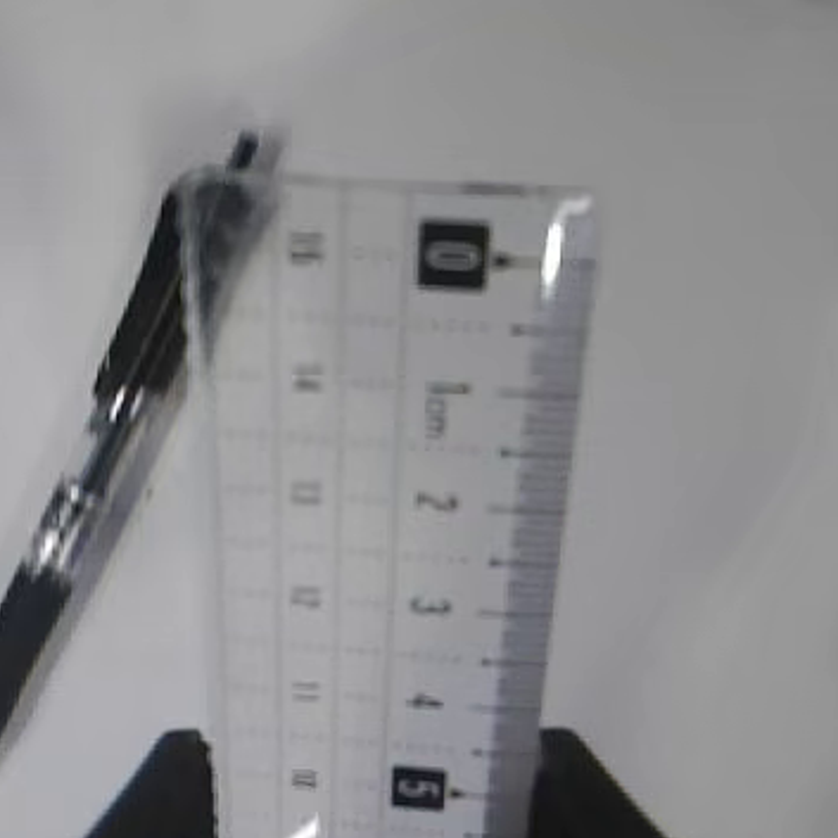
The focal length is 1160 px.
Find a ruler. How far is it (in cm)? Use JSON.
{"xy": [392, 357], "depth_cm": 8.9}
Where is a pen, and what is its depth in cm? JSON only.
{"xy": [143, 362], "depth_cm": 22.9}
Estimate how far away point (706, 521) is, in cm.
22.6
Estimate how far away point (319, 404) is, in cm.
9.2
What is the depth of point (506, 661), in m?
0.101
